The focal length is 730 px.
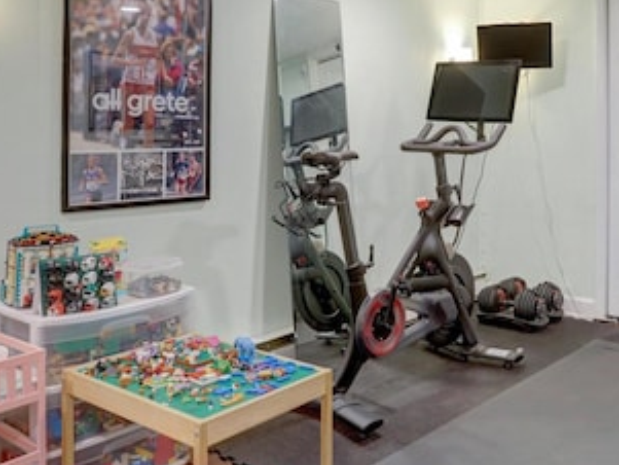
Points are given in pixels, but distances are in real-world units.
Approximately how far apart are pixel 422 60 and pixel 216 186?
202 cm

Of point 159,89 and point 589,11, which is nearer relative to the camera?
point 159,89

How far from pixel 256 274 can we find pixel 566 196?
2.38 m

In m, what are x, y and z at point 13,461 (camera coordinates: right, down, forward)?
(-0.92, 0.72, 2.47)

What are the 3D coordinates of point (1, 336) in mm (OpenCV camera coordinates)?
(-1079, 364, 2753)

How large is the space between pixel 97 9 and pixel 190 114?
0.65 meters

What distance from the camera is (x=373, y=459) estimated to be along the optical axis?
3004 mm

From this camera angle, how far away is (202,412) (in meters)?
2.20

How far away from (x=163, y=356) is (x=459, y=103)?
277 centimetres

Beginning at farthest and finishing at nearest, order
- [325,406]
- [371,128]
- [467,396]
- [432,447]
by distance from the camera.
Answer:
[371,128], [467,396], [432,447], [325,406]

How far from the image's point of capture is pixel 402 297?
3.61m

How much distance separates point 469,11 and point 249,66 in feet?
7.39

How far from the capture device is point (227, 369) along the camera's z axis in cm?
257

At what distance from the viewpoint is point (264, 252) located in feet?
13.6

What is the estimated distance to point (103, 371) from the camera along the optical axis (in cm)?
258

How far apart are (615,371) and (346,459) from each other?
5.83ft

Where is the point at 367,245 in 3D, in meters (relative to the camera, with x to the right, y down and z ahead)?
(0.39, 0.09, 4.79)

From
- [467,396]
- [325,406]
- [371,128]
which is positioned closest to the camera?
[325,406]

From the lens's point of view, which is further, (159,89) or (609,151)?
(609,151)

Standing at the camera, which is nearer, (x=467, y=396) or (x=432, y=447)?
(x=432, y=447)

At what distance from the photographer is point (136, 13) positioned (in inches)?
136

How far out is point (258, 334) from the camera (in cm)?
418

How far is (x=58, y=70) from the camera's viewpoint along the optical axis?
3273mm
